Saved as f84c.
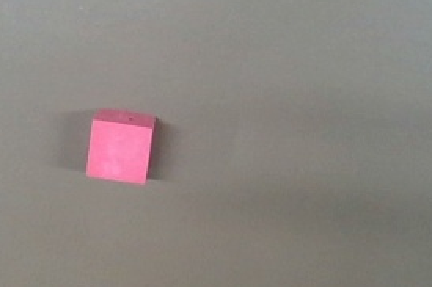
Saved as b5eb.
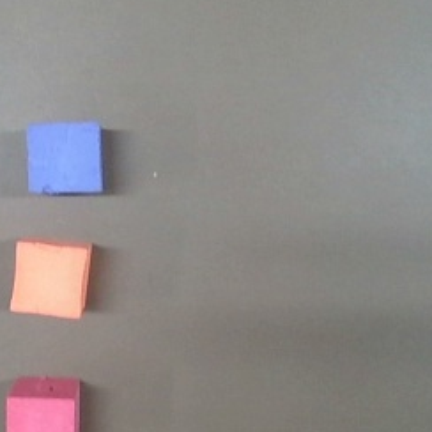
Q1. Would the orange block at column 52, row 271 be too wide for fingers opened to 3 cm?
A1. Yes

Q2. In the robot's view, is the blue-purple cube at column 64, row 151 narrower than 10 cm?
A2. Yes

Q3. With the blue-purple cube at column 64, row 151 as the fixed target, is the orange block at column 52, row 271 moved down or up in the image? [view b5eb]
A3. Up

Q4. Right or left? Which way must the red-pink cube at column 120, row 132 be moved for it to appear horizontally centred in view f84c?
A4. Right

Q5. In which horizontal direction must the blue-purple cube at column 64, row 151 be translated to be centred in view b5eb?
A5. Right

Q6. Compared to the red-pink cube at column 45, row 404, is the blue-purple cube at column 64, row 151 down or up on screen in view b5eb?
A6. Up

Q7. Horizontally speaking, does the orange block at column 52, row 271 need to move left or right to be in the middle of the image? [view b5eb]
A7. Right

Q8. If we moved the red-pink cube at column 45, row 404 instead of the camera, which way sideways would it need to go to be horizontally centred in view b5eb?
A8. Right

